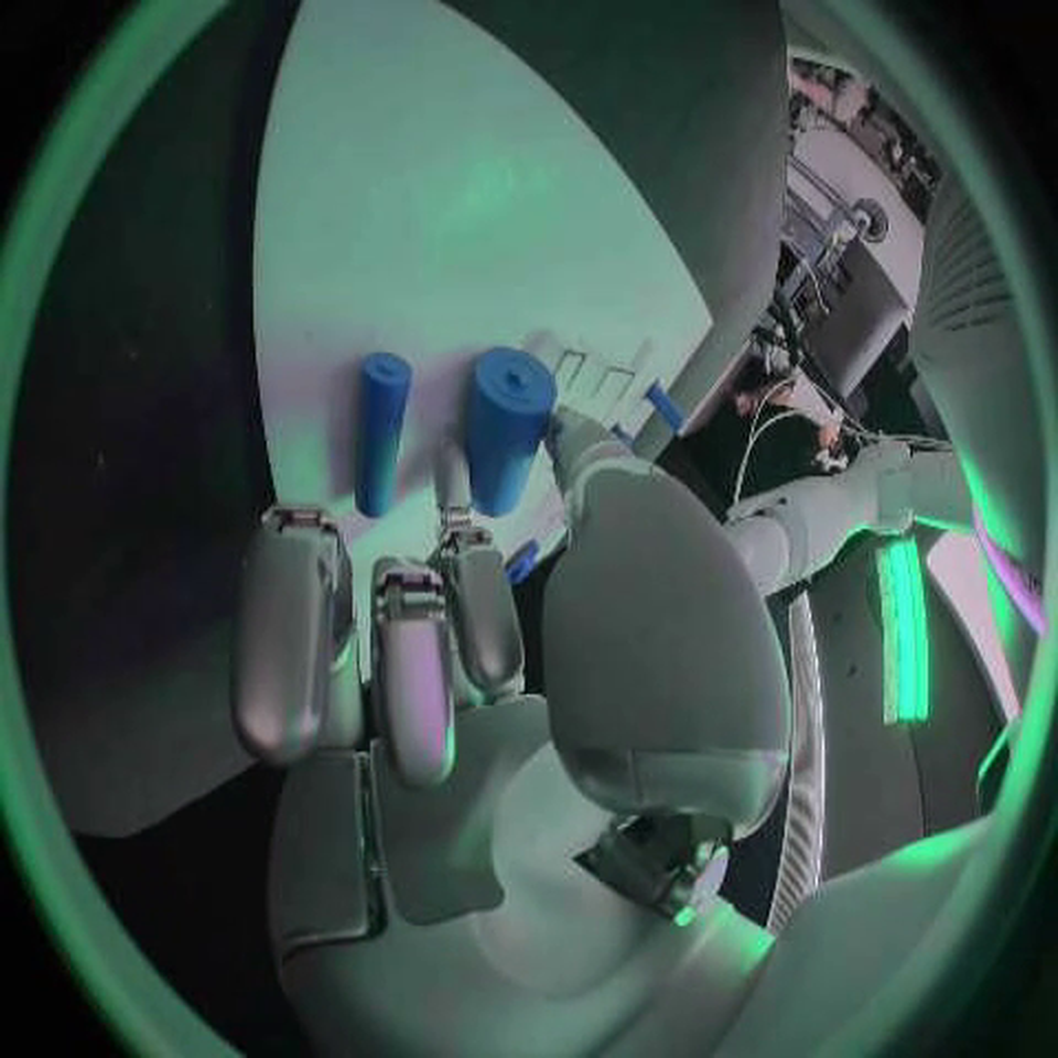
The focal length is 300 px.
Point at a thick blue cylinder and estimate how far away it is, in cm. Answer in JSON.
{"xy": [510, 430], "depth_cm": 10.5}
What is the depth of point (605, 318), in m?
0.142
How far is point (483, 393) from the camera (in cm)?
9.8
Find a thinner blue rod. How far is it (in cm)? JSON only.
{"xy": [382, 430], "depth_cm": 8.2}
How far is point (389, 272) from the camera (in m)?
0.064
